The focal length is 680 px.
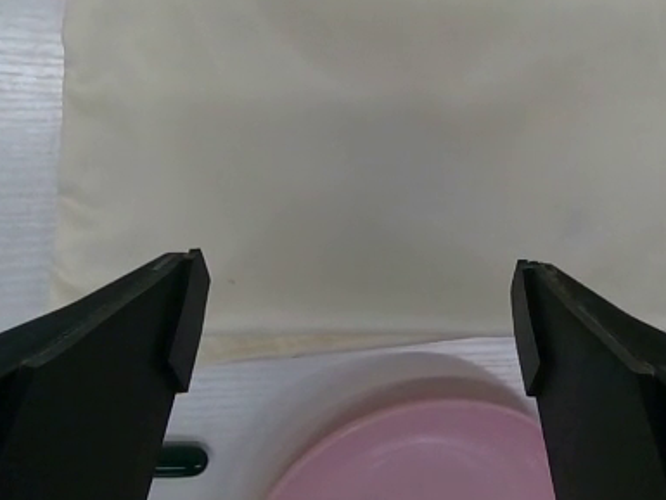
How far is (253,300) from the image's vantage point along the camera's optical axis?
33.0 cm

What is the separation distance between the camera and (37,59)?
288 millimetres

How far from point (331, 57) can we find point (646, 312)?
0.720 feet

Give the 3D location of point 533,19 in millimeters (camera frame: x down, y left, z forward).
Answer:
(-112, -98, 318)

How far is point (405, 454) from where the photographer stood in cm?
36.7

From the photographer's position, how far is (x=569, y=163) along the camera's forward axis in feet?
1.113

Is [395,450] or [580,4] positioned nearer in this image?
[580,4]

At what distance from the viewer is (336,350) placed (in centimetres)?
34.2

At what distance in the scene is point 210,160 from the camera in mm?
310

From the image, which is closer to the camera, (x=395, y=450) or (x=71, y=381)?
(x=71, y=381)

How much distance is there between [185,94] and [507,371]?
22.0 cm

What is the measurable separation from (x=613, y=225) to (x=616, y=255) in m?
0.016

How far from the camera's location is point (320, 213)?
0.325m

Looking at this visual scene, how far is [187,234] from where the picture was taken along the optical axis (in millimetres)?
317

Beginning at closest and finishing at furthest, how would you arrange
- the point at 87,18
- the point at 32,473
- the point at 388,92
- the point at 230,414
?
the point at 32,473 → the point at 87,18 → the point at 388,92 → the point at 230,414

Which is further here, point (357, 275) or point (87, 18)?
point (357, 275)

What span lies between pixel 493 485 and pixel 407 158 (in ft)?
0.632

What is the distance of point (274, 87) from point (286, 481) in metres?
0.194

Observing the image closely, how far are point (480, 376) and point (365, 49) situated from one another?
0.183 meters

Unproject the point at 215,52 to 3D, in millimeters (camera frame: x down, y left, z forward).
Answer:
(-87, 52, 298)

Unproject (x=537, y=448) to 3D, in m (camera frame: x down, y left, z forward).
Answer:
(0.109, -0.112, 0.373)

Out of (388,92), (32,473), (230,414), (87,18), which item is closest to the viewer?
(32,473)

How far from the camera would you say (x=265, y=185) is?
31.7cm
